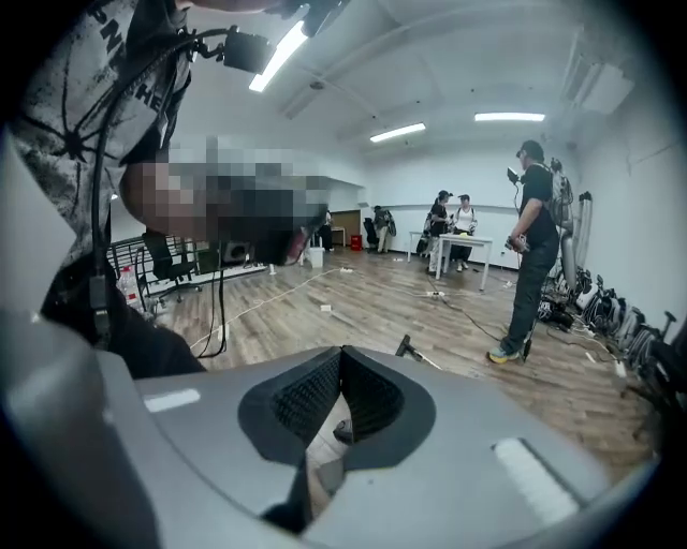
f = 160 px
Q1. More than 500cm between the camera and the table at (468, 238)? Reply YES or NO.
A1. NO

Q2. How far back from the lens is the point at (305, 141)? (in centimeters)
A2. 315.7cm

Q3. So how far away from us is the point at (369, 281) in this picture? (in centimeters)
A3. 254.5cm

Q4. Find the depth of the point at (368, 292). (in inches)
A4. 84.4in

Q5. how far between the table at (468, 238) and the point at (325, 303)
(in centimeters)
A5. 225.2cm

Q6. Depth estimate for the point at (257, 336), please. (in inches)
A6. 46.9in

